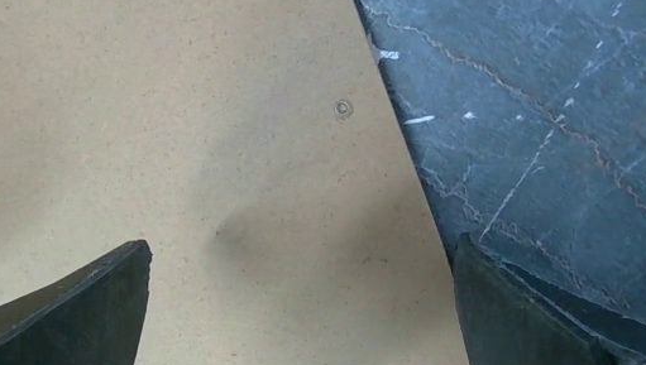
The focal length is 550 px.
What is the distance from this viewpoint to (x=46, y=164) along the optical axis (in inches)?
7.46

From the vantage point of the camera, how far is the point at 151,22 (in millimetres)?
169

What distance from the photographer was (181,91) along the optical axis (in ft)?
0.558

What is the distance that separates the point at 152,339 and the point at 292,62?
0.108 metres

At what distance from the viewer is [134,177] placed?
18.0 centimetres

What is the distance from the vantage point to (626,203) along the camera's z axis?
0.140 m

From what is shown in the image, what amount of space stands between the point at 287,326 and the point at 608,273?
0.093 metres

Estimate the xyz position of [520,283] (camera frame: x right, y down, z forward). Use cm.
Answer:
(3.8, 2.0, 10.8)

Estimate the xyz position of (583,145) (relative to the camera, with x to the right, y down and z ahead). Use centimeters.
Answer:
(6.6, -0.9, 14.1)

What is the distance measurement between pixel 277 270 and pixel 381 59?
7.1 centimetres

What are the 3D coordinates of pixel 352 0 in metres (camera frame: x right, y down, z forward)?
(0.008, -0.050, 0.151)

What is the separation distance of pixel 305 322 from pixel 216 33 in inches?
3.66

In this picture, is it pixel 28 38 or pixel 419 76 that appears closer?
pixel 419 76

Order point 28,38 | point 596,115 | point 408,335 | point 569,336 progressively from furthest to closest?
point 28,38 > point 408,335 > point 596,115 > point 569,336

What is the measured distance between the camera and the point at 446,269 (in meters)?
0.156

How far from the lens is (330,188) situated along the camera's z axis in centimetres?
16.2

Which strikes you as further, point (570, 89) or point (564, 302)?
point (570, 89)

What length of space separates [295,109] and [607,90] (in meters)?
0.082

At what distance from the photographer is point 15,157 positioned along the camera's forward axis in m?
0.193

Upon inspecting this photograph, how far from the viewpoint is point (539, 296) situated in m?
0.100

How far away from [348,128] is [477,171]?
38 mm

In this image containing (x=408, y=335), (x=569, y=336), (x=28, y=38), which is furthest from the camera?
(x=28, y=38)

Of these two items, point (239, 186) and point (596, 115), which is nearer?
point (596, 115)
